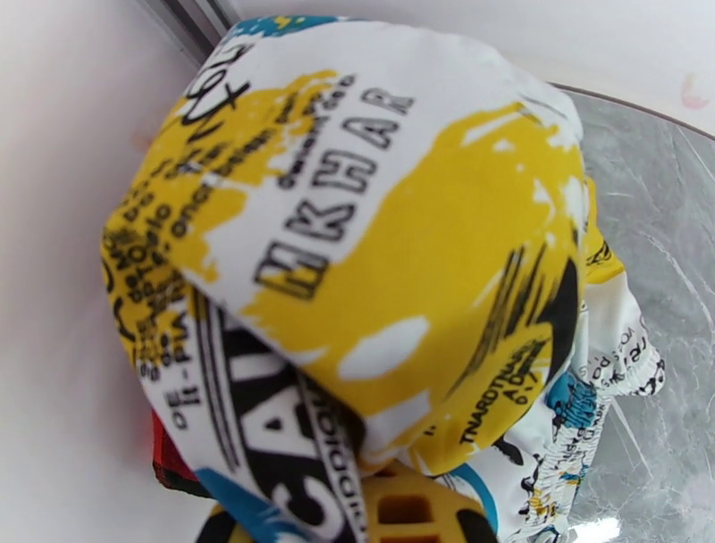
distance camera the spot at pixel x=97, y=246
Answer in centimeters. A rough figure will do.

The camera is 16 centimeters from the spot at pixel x=97, y=246.

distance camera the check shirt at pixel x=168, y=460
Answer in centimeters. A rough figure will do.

The camera is 19 centimeters from the check shirt at pixel x=168, y=460.

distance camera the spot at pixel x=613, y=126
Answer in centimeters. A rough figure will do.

The camera is 22 centimeters from the spot at pixel x=613, y=126.

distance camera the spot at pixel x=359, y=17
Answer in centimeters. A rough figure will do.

The camera is 21 centimeters from the spot at pixel x=359, y=17.

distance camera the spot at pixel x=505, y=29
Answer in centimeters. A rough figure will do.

The camera is 20 centimeters from the spot at pixel x=505, y=29.

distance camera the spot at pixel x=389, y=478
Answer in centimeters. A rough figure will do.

The camera is 7 centimeters from the spot at pixel x=389, y=478.

